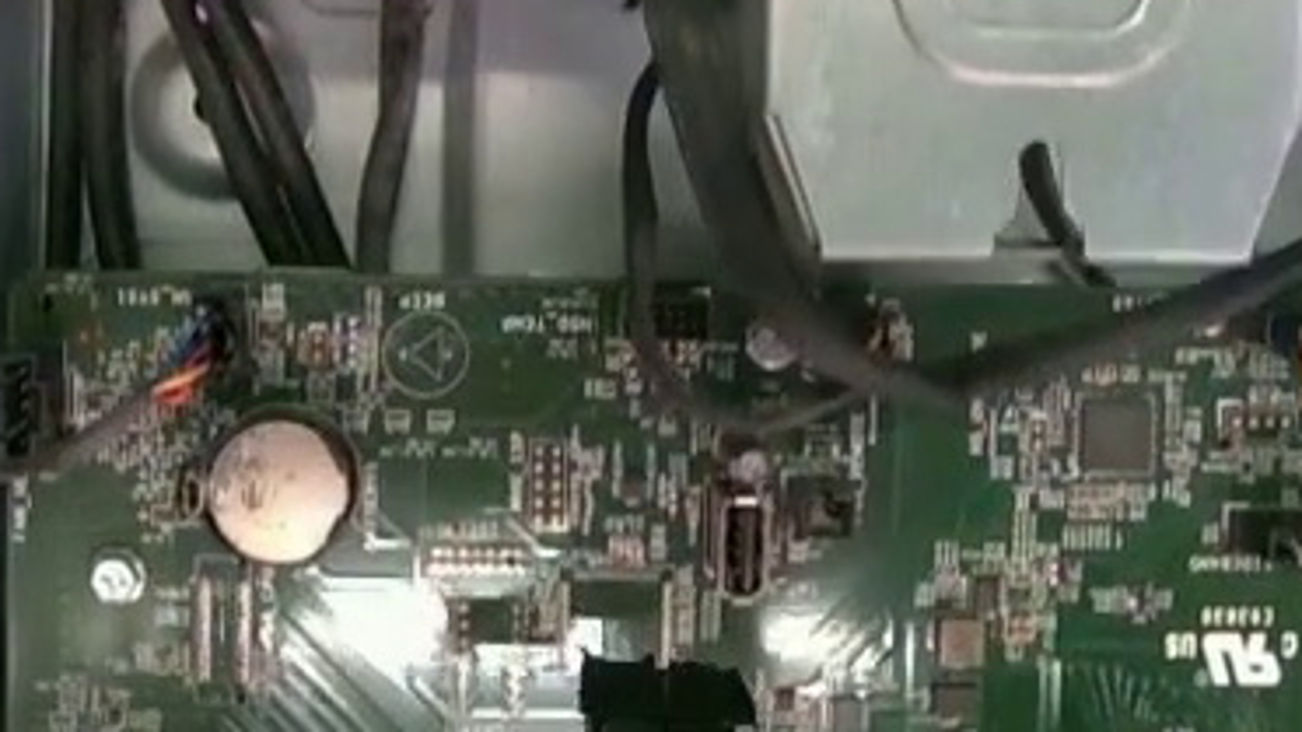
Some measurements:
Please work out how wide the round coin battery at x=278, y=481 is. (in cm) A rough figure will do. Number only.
2

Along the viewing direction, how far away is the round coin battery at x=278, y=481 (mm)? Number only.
197

